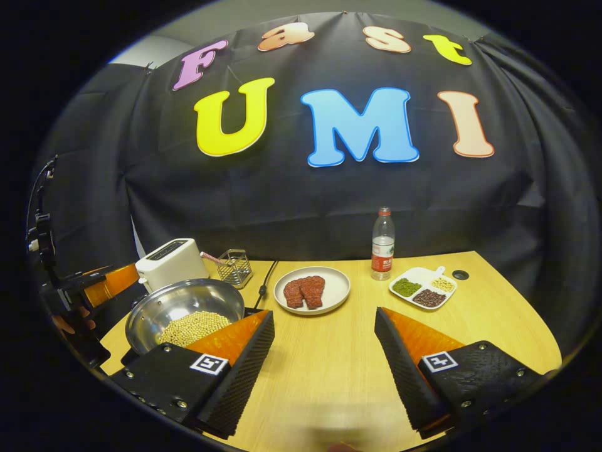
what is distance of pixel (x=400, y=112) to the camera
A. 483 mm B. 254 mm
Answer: A.
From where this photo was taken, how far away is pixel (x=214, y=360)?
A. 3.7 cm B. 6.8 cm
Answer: B.
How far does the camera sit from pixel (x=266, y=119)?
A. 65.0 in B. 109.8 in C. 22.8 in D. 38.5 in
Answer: C.
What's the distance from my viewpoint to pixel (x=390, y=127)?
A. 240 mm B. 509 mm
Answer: B.
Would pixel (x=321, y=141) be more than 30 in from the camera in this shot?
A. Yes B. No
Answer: B.
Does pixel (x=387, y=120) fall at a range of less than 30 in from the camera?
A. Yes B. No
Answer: A.
